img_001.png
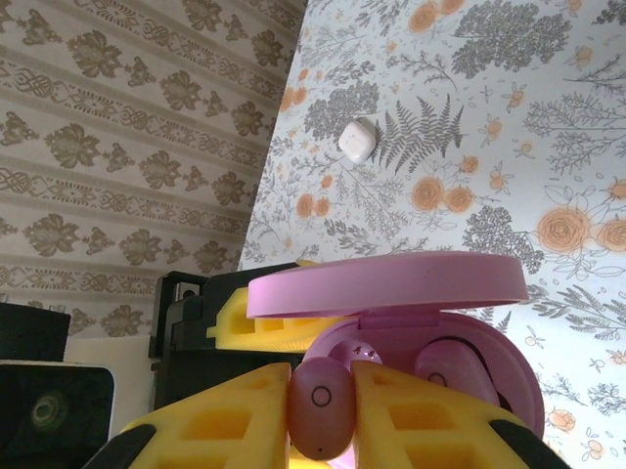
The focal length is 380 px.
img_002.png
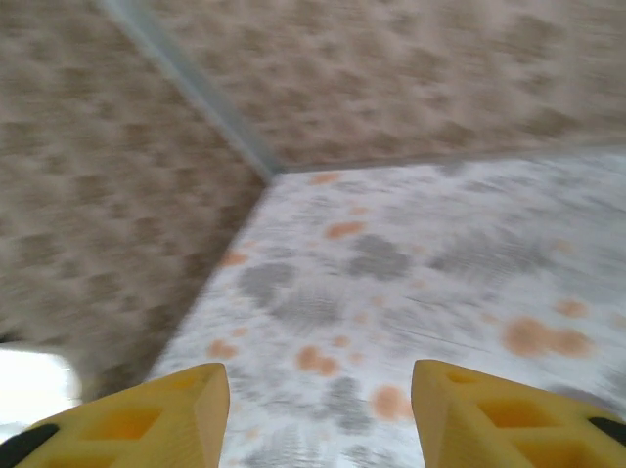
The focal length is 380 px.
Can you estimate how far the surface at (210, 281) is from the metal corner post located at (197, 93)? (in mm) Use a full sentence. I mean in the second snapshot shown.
The metal corner post located at (197, 93) and the surface at (210, 281) sit about 422 mm from each other.
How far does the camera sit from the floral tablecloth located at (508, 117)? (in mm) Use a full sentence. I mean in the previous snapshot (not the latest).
The distance from the camera to the floral tablecloth located at (508, 117) is 391 mm.
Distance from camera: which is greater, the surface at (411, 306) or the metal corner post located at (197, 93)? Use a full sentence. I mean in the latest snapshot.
Comparing how far the surface at (411, 306) and the metal corner post located at (197, 93) are from the camera, the farther is the metal corner post located at (197, 93).
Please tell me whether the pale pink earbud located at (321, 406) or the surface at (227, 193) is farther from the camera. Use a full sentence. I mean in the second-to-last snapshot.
Out of the pale pink earbud located at (321, 406) and the surface at (227, 193), the one further from the camera is the surface at (227, 193).
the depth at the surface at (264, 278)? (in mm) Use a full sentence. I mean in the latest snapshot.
The z-distance from the camera to the surface at (264, 278) is 737 mm.
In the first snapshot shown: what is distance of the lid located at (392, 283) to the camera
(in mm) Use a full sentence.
The range from the camera to the lid located at (392, 283) is 64 mm.
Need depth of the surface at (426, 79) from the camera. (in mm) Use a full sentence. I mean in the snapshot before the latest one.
The surface at (426, 79) is at a depth of 474 mm.
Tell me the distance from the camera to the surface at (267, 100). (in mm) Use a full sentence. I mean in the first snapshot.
By my estimate, the surface at (267, 100) is 767 mm from the camera.
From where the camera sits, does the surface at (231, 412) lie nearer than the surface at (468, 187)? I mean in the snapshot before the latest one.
Yes.
